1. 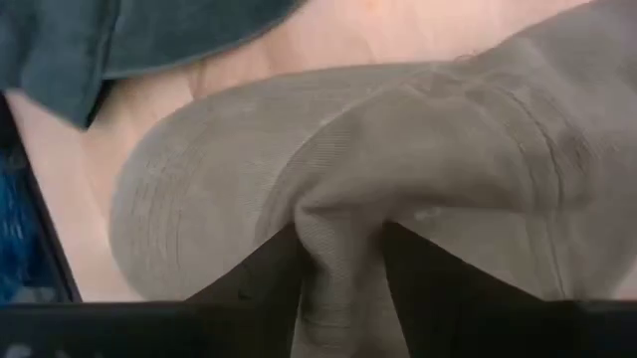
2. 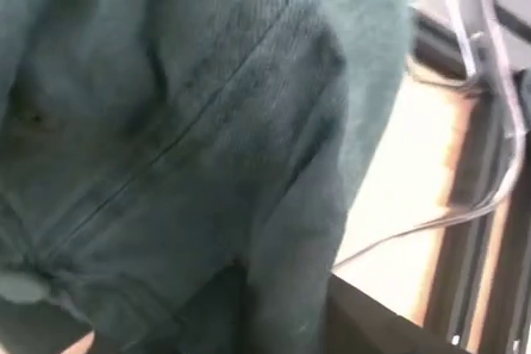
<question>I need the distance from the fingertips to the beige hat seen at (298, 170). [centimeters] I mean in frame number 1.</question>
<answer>3 centimeters</answer>
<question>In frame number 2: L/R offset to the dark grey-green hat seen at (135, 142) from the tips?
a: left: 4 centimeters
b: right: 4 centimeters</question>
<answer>a</answer>
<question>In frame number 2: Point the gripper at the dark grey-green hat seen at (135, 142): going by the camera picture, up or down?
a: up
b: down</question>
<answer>a</answer>
